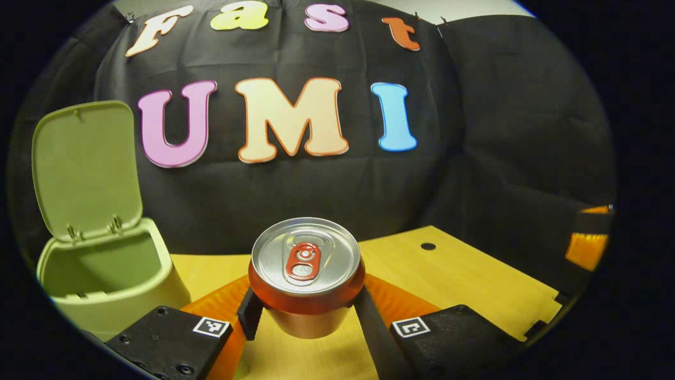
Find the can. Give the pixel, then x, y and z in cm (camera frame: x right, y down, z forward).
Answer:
(306, 275), at (-1.4, 4.9, 9.3)

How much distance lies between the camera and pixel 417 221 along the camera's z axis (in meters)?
0.715

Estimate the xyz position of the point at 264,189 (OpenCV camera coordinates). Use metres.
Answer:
(-0.203, -0.002, 0.538)

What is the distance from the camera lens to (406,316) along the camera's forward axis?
0.078 m

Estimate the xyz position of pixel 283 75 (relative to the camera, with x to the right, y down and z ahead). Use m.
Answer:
(-0.149, -0.381, 0.488)

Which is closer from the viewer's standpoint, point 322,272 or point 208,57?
point 322,272

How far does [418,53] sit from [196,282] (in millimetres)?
1133

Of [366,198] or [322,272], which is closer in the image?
[322,272]

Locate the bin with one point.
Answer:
(110, 284)

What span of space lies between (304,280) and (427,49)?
909mm

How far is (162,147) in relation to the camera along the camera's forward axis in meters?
0.403

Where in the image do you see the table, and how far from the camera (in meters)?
(466, 284), 0.375 meters

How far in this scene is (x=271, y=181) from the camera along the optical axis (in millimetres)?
539

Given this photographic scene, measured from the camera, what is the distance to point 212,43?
386 mm

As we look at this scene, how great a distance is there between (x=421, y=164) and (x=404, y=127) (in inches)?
5.99

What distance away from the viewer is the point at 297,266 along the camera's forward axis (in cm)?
9.8

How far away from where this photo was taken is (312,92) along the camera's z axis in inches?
20.49

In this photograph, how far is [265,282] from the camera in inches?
3.54

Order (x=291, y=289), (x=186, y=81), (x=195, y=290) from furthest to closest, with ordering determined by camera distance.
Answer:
(x=186, y=81), (x=195, y=290), (x=291, y=289)

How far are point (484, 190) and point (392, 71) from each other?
586mm
